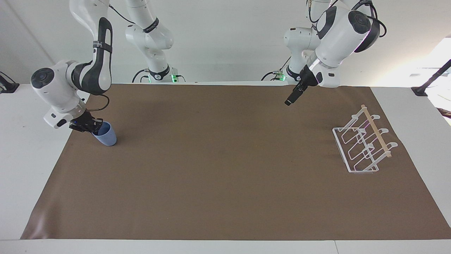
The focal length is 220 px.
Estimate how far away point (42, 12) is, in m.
1.472
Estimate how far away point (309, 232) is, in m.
0.797
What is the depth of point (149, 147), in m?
0.999
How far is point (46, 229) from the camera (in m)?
0.786
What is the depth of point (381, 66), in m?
1.960
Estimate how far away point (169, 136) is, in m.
1.037
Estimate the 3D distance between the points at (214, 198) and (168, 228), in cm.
20.0
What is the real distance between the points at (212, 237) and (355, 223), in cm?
54.3
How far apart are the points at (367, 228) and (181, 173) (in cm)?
75.1
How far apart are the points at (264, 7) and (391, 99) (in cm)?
99.0
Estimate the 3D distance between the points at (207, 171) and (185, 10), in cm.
116.0
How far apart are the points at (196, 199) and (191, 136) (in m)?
0.304
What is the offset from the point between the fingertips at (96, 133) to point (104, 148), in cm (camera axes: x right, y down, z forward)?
1.8, 7.0, 3.6
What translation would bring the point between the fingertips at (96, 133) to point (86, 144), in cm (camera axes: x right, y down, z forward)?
-7.4, 5.0, 4.8
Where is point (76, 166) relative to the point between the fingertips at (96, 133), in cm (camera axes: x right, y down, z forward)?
-7.6, 14.3, -1.6
